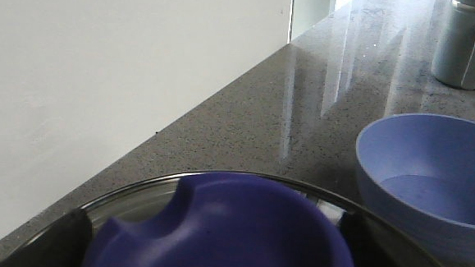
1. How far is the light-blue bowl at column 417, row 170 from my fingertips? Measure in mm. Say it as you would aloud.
three hundred fifty millimetres
